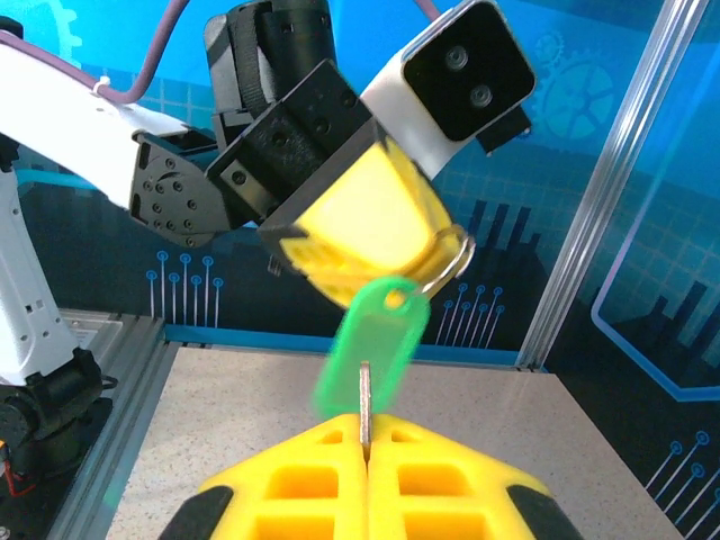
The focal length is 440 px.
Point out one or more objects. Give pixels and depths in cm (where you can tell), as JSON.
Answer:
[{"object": "glossy oblong green plastic tag", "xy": [372, 343], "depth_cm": 12.1}, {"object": "thin silver wire keyring", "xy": [460, 258]}]

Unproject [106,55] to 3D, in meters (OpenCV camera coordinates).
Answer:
(-0.351, -0.301, 0.598)

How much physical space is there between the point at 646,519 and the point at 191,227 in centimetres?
68.7

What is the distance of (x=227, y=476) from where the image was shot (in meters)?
0.068

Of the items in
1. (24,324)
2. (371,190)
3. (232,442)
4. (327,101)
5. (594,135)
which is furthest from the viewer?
(594,135)

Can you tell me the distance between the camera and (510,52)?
0.167 meters

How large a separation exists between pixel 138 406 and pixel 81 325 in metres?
0.222

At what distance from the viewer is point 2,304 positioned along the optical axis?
0.377 meters

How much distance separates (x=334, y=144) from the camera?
174 mm

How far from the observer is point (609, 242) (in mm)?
771

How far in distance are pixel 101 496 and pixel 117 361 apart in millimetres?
234

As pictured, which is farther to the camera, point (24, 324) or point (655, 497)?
point (655, 497)

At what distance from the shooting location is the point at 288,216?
0.454 ft

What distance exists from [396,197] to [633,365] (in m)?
0.727

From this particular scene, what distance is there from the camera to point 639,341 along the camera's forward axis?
0.685 m

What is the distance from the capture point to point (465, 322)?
88.2cm

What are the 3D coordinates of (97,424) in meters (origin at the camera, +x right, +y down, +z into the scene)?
(-0.334, 0.190, 0.551)

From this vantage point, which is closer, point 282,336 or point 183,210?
point 183,210
